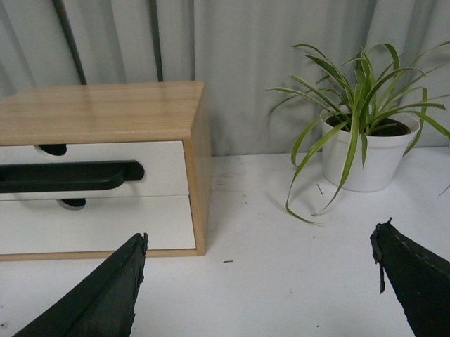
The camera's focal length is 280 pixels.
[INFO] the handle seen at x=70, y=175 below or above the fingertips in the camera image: Above.
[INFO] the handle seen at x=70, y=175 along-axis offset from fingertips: 0.205 m.
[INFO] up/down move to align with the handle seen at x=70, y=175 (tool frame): Down by 0.099 m.
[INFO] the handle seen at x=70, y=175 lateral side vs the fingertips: Left.
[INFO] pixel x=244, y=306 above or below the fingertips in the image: Below.
